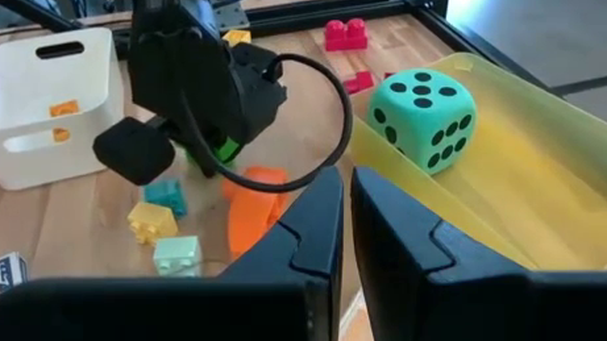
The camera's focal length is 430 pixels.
- Between saying the teal die @ (422, 111) is on the photo's right and saying it is on the photo's left, which is the mistake, the first or the second?
- The second.
- Pulling the yellow tray @ (558, 190) to centre it in the picture: is the leading edge its right or left side?
- Left.
